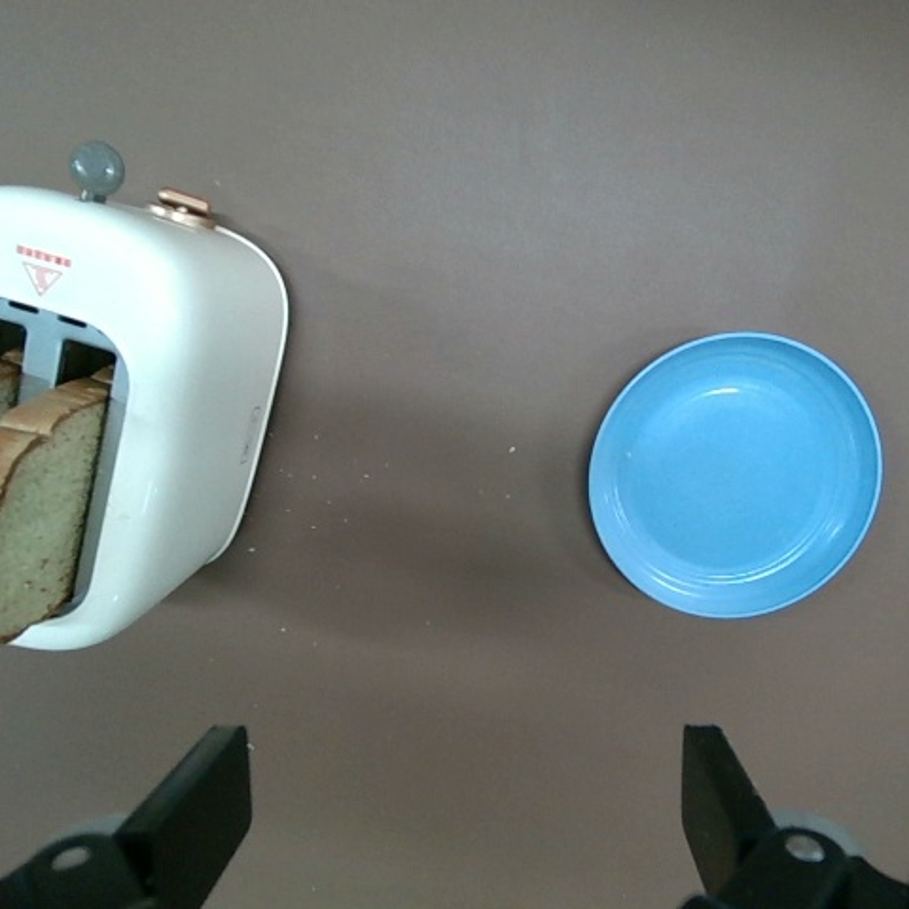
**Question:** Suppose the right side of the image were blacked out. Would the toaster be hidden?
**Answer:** no

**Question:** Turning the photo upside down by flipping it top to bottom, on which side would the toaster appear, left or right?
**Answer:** left

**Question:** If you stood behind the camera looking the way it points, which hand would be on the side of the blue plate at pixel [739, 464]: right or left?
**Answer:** right

